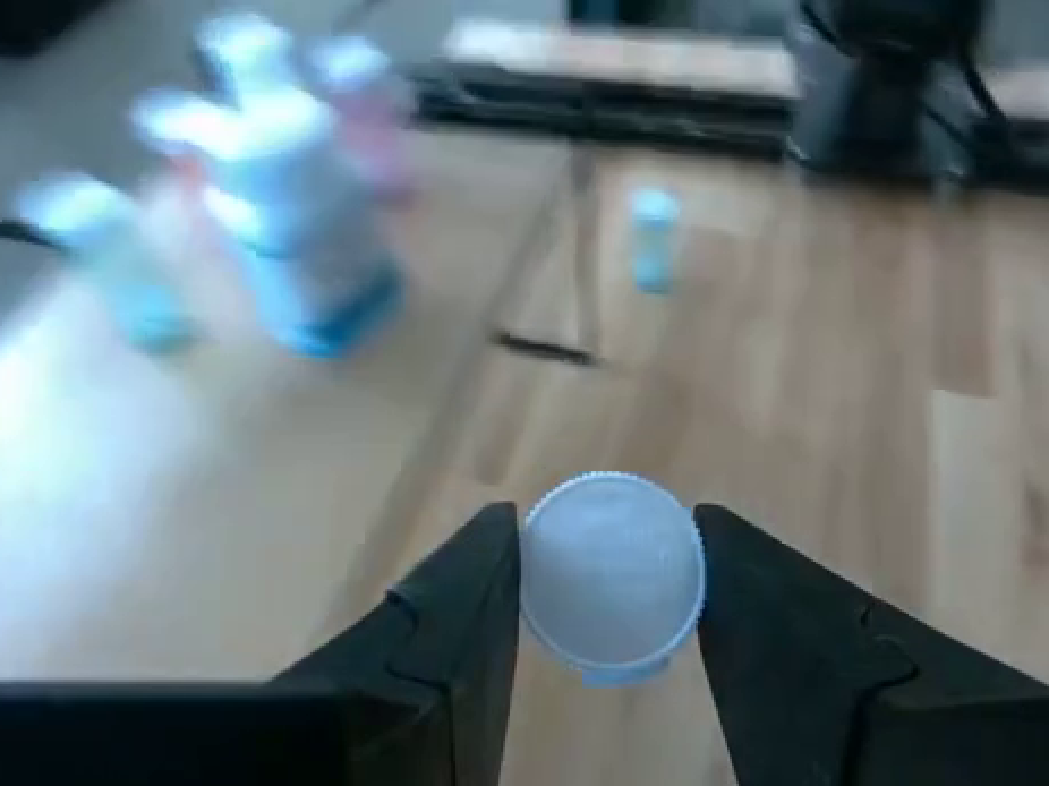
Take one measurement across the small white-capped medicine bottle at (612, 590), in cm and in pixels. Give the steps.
True span ≈ 2.8 cm
Opposite edges: (612, 472), (612, 685)
Apparent span = 685 - 472 = 213 px
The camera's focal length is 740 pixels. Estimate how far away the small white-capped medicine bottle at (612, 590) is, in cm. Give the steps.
Distance from the camera = focal length * true span / apparent span = 740 * 2.8 / 213 = 9.7 cm
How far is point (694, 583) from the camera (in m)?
0.10
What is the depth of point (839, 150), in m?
0.54
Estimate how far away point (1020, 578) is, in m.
0.35
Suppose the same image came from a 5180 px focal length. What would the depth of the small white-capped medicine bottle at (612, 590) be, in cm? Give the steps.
Distance from the camera = focal length * true span / apparent span = 5180 * 2.8 / 213 = 68.1 cm
